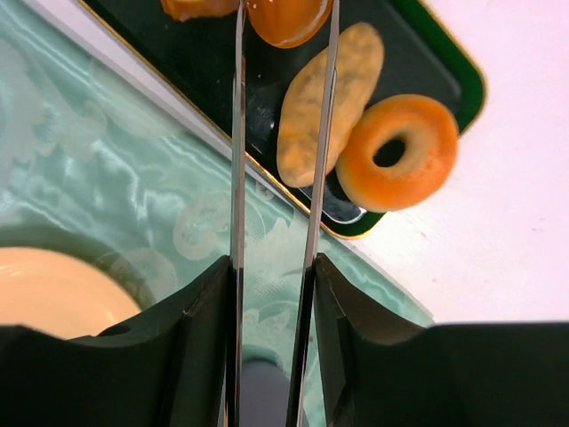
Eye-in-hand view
closer to camera: point (33,342) or point (20,202)? Answer: point (33,342)
Distance of point (452,88) from the lens? Answer: 11.8 inches
How far from the camera would you say point (481,334) is? Answer: 1.3 inches
Point (465,172) and point (292,104): which of them is farther from the lens? Answer: point (465,172)
I want to know how far point (178,312) is from the camera. Answer: 3.4 inches
In the actual world, point (178,312) is how far from point (20,202)? Answer: 10.3 inches
